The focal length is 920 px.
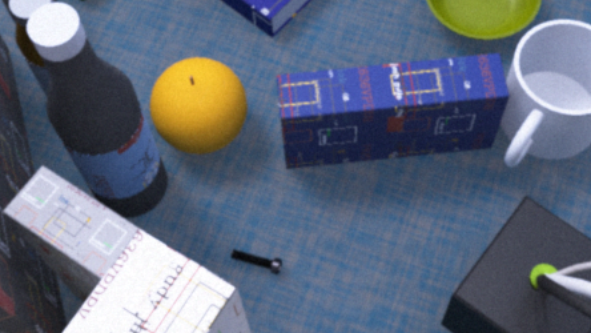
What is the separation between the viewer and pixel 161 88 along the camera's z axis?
0.708 metres

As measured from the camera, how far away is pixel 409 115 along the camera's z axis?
67.9 centimetres

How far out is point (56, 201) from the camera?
21.84 inches

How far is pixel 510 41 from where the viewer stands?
2.587ft

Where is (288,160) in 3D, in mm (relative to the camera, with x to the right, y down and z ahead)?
(-6, -5, 731)

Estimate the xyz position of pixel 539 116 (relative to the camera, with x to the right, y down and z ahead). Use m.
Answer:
(0.182, -0.037, 0.681)

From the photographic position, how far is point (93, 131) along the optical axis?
60.3 centimetres

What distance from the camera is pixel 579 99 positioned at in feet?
2.487

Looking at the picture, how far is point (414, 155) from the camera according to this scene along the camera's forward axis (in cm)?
74.4

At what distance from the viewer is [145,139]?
65.9 cm

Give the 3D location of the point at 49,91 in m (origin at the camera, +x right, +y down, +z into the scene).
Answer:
(-0.158, -0.049, 0.595)

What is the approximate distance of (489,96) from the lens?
26.24 inches
